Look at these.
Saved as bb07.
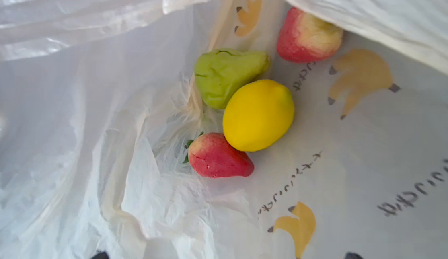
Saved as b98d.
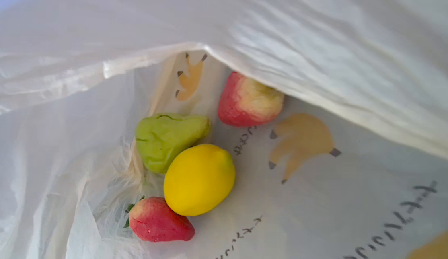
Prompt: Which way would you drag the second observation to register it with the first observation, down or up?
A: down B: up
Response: B

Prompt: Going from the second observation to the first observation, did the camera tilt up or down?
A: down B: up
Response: A

